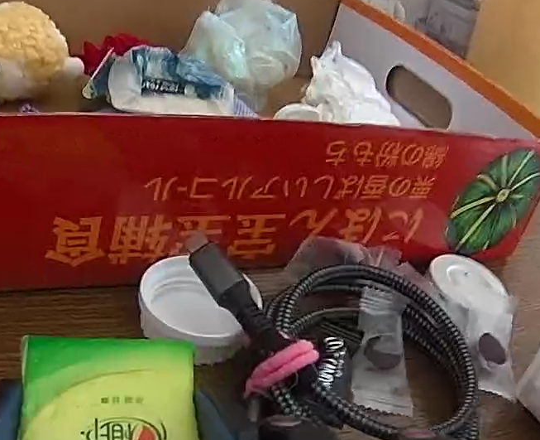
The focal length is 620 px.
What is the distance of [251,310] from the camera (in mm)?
193

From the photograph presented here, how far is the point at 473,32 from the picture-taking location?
59.3cm

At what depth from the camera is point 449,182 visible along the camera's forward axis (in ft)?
0.841

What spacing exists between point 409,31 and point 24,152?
0.942 feet

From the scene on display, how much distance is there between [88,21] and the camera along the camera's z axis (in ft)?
1.214

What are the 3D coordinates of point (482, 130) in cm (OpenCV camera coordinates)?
(12.1, -4.9, 33.0)

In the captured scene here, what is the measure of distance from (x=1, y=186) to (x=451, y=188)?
180mm

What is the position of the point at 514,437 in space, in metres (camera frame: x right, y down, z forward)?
(0.096, 0.077, 0.210)

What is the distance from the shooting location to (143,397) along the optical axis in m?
0.142

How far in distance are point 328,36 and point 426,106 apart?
118 mm

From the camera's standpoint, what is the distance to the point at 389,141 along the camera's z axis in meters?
0.227

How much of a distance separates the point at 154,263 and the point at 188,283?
0.063 ft

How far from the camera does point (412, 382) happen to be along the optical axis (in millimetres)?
218

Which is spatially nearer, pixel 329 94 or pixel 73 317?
pixel 73 317

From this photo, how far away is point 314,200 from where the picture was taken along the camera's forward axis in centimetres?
23.1

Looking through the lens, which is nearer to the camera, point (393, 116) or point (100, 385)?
point (100, 385)

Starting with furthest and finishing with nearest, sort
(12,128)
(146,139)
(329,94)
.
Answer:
(329,94) → (146,139) → (12,128)

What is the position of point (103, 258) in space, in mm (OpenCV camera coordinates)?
(-57, 13, 208)

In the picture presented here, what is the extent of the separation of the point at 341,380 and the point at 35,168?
12.1cm

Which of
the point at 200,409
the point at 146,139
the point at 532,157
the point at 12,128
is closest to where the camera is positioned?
the point at 200,409

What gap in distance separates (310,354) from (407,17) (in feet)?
1.998

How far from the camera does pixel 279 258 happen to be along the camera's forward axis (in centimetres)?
24.4

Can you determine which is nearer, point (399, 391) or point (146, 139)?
point (146, 139)
